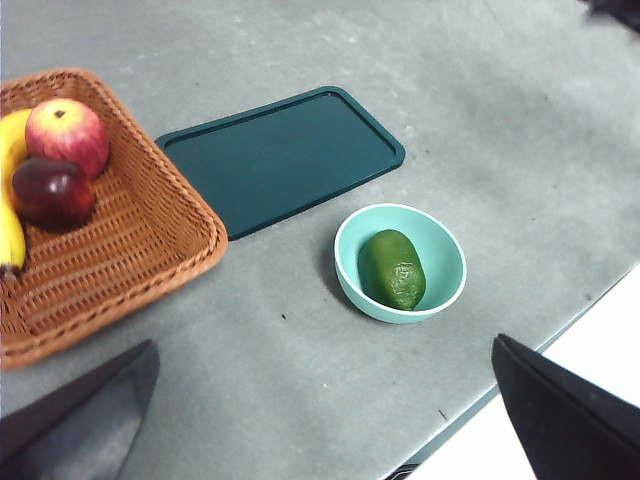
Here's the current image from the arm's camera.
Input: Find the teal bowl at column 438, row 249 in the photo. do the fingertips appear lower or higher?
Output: Lower.
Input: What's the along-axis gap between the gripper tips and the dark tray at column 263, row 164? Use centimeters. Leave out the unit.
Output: 41.4
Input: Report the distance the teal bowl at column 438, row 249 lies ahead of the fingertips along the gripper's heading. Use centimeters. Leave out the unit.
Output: 30.7
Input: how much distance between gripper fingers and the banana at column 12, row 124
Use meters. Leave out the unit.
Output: 0.449
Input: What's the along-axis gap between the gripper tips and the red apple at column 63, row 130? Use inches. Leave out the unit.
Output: 12.1
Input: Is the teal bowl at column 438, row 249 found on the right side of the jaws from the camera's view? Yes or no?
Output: Yes.
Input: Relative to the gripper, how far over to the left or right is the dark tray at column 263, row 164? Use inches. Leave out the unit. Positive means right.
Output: -2.9
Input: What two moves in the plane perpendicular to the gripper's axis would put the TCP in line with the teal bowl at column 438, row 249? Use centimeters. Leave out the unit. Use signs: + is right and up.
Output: [10.7, -9.3]
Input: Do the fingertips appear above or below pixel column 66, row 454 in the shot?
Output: Above.
